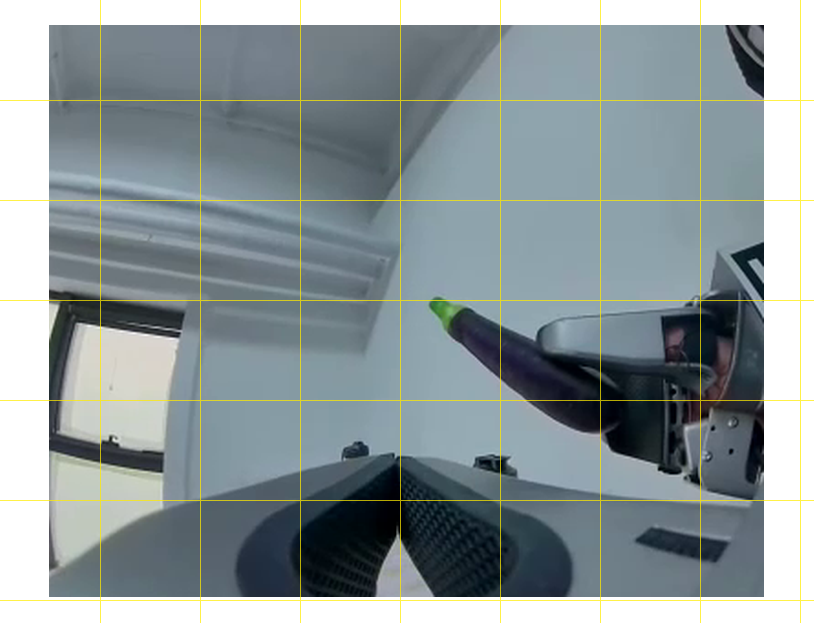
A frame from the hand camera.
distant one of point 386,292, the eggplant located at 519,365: Point 386,292.
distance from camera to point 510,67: 0.80 meters.
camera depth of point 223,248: 1.27 meters.
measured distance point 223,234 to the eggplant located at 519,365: 1.44 meters.
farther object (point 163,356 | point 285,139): Point 285,139.
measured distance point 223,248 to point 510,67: 1.54 meters.
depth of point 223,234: 1.16 meters.
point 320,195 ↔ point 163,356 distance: 1.44 meters.
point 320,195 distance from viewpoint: 1.77 meters.
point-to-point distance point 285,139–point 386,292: 1.47 meters.
